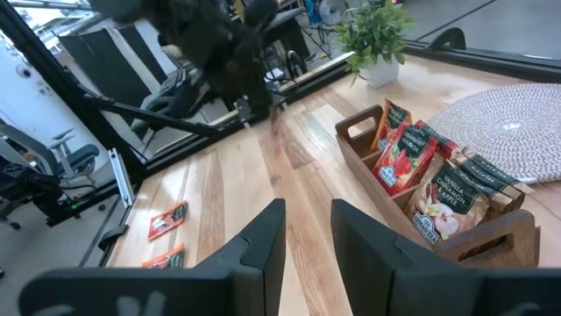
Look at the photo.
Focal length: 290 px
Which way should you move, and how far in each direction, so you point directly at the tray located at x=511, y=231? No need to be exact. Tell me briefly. It needs 6 inches right and 2 inches down.
